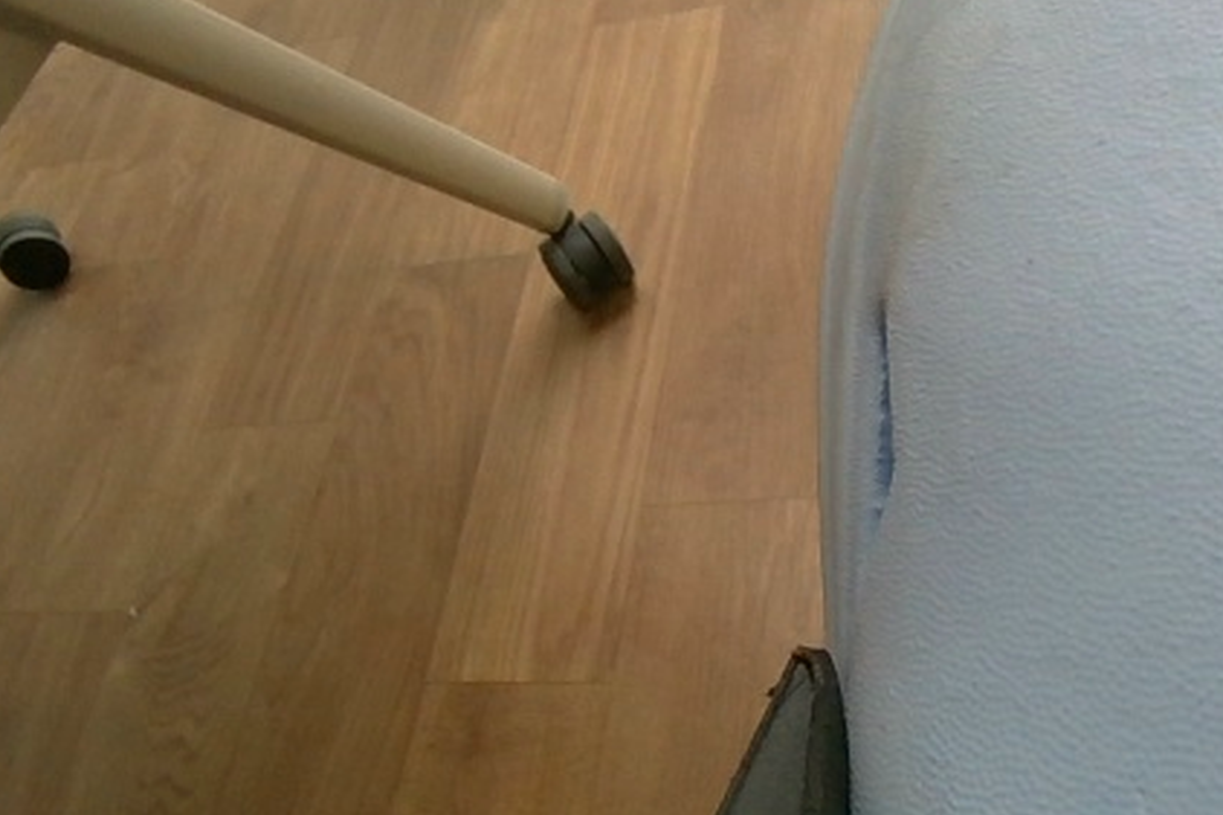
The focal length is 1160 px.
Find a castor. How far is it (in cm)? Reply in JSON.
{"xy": [583, 259], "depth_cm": 69.3}
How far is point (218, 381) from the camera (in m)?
0.789
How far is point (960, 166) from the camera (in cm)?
8.2
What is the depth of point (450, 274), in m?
0.785
